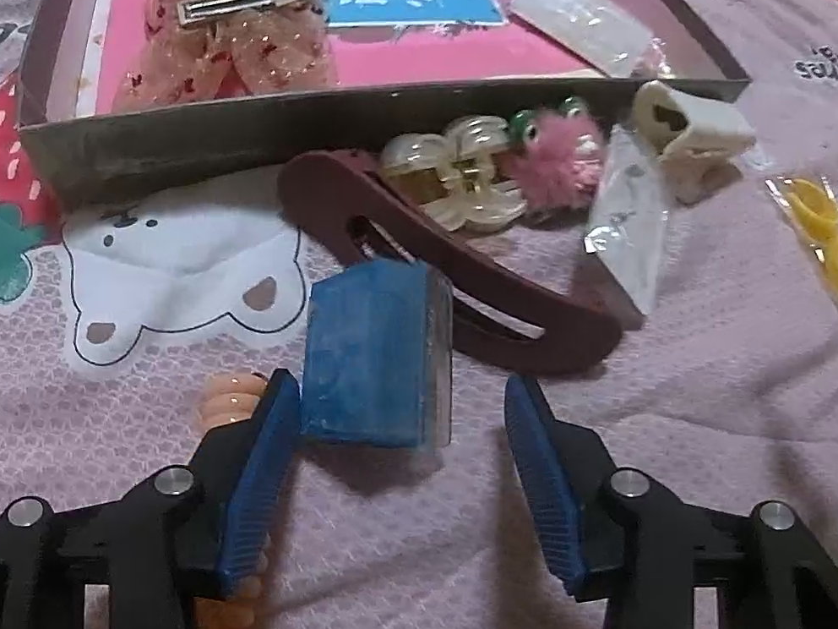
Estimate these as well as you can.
If the maroon hair clip @ 467,261 had been mistakenly moved to exactly where the pink bow clip @ 230,33 is, which way would it need to go back in the image, left or right?
A. right
B. left
Answer: A.
Which direction, right or left, must x grow across the image so that the pink frog clip @ 556,147 gets a larger x than the pink bow clip @ 230,33?
A. right
B. left
Answer: A.
Suppose the photo is turned upside down. Does the pink frog clip @ 556,147 end up nearer the bottom than the pink bow clip @ 230,33?
A. no
B. yes
Answer: A.
